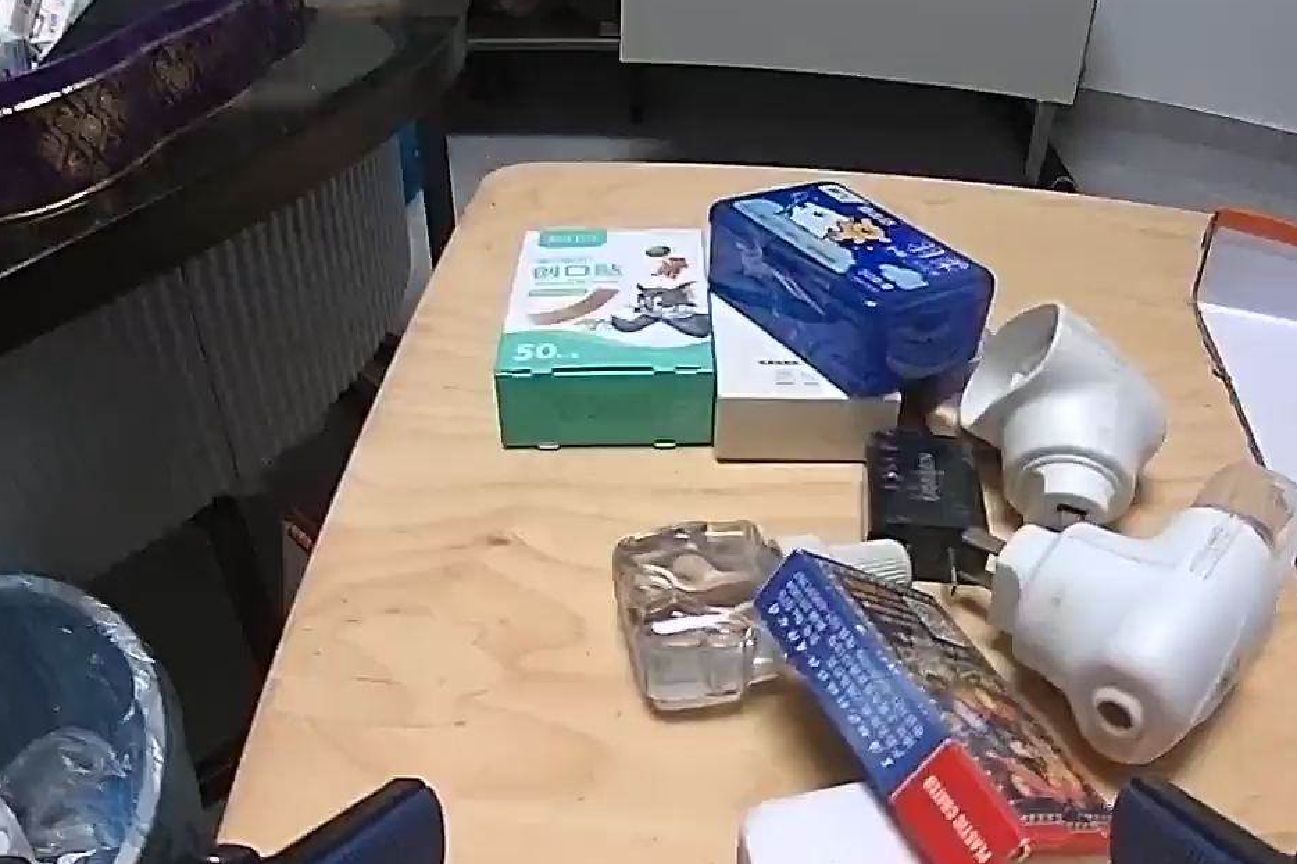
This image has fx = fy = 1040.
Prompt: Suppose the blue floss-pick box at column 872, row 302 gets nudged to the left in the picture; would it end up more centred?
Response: Yes

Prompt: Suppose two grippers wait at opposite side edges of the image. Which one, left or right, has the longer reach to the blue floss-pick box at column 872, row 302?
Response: Left

